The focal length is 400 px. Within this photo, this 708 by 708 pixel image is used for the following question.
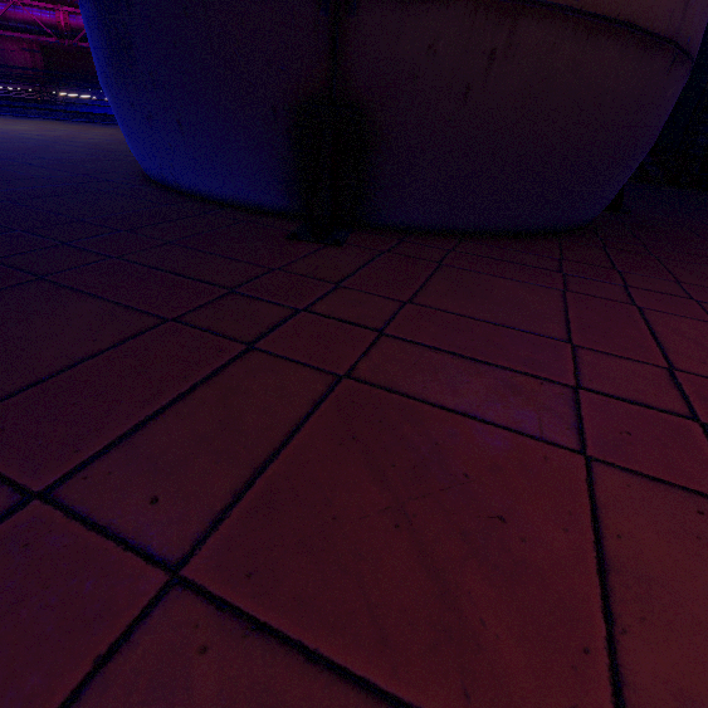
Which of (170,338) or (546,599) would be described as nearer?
(546,599)

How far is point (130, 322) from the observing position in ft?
5.93

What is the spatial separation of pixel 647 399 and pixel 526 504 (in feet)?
3.07

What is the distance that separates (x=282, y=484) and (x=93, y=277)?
1.81 metres

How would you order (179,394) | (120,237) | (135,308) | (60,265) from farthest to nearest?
(120,237) > (60,265) > (135,308) > (179,394)

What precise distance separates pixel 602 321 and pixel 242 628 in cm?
240

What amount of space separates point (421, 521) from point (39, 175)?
553 cm

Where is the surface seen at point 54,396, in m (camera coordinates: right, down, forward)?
(-0.99, 0.14, 1.34)

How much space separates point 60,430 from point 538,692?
1358 millimetres

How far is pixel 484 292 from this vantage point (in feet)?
8.49

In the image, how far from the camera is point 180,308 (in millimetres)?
1971

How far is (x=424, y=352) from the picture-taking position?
6.01ft

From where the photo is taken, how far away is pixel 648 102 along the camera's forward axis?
3628 mm

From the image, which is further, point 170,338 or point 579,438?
point 170,338

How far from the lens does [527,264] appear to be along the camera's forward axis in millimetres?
3236

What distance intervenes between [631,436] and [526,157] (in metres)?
2.86

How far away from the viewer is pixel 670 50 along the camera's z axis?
3382 mm

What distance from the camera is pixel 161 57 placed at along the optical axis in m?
3.30

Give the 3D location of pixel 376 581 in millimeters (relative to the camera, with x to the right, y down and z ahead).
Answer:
(51, 508, 922)

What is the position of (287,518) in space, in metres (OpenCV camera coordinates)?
(-0.17, 0.41, 1.04)

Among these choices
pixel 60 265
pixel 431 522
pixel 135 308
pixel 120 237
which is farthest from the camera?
pixel 120 237

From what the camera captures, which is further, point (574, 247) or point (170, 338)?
point (574, 247)

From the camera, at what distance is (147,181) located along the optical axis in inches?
185
